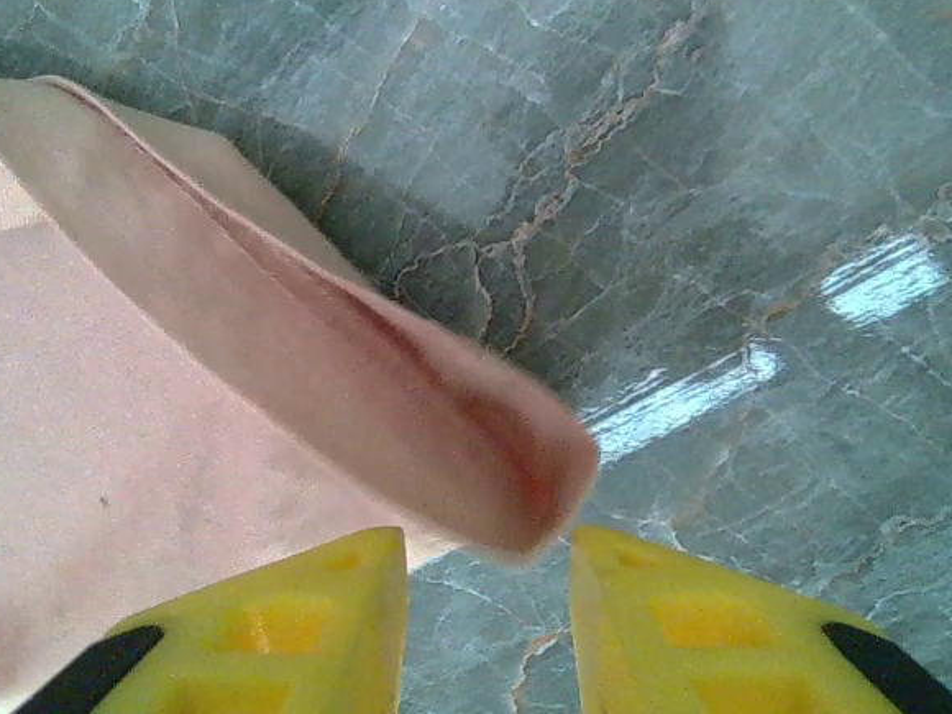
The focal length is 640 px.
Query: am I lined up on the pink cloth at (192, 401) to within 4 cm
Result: no
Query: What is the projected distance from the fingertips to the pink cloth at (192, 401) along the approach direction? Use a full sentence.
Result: Along where the gripper points, the separation between its tips and the pink cloth at (192, 401) is 0.054 m.
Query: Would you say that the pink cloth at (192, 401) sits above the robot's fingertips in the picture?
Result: Yes.
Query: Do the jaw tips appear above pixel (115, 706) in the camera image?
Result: Yes.
